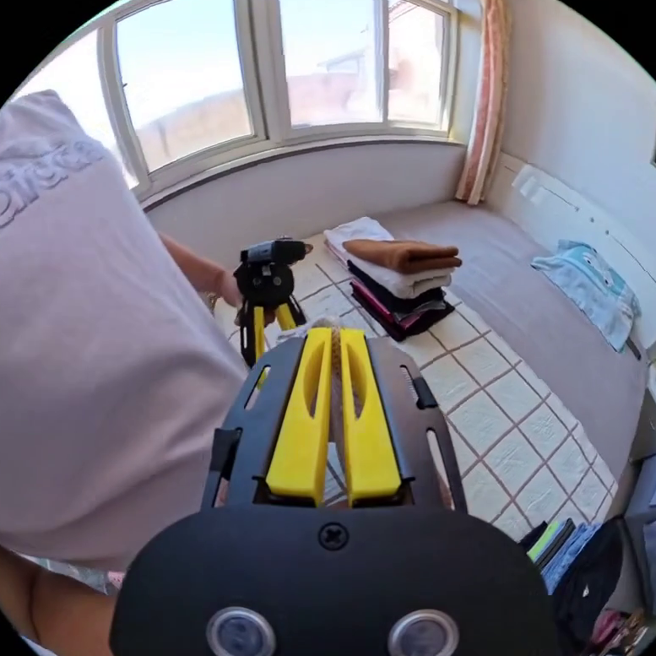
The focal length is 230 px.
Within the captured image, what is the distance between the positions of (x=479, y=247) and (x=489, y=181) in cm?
102.0

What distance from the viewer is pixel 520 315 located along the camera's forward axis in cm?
101.3

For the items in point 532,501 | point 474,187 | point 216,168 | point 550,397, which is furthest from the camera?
point 474,187

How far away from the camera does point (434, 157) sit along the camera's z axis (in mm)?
1549

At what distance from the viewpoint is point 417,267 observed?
2.565 ft

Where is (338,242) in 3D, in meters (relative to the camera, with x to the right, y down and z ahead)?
(0.053, -0.448, 1.191)

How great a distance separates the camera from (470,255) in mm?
1347

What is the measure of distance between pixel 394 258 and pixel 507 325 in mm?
748

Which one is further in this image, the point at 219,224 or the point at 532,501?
the point at 219,224

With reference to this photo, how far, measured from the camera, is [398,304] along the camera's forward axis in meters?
0.875

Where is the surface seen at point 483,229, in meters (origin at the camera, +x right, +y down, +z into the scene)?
(1.237, -0.843, 1.563)

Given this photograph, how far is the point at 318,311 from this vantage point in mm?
1034

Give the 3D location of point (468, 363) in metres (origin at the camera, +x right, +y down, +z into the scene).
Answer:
(0.556, 0.130, 0.815)

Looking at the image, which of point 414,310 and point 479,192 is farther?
point 479,192

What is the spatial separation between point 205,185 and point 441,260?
1239 millimetres

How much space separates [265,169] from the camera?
3.853ft

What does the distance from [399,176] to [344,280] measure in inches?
44.62

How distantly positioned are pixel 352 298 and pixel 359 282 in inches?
3.69

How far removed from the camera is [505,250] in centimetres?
138.8

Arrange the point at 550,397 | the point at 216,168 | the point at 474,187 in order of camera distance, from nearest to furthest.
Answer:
the point at 550,397
the point at 216,168
the point at 474,187

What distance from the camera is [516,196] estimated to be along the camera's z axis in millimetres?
1566

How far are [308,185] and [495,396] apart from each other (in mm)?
1524

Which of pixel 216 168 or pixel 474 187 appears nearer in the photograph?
pixel 216 168
